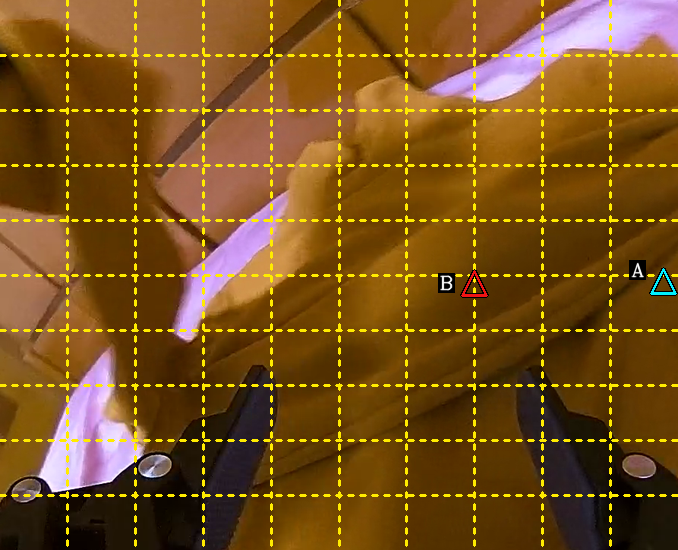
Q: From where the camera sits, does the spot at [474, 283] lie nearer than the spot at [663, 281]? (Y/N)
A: N
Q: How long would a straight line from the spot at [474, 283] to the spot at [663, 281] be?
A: 7.3 cm
